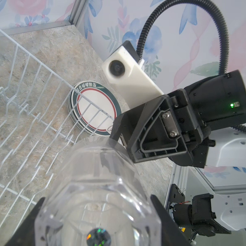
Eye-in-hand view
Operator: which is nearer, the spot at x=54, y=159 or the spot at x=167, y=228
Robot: the spot at x=167, y=228
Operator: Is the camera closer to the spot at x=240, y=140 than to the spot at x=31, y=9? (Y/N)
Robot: Y
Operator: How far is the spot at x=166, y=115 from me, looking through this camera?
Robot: 171 millimetres
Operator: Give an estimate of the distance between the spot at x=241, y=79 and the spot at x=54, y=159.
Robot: 341 millimetres
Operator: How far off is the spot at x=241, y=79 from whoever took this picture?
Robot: 188 millimetres
